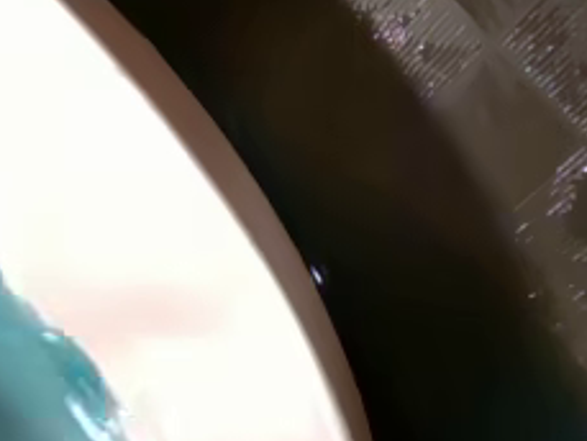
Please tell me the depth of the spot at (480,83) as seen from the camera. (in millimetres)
I'd estimate 76 millimetres.
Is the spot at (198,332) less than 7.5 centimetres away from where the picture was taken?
No
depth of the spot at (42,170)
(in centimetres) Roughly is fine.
9 centimetres, roughly.
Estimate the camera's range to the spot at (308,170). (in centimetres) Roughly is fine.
Estimated at 9 centimetres.
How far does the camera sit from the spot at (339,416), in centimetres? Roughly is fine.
Somewhere near 9 centimetres.
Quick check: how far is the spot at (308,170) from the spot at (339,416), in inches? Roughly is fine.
That's roughly 1 inch.
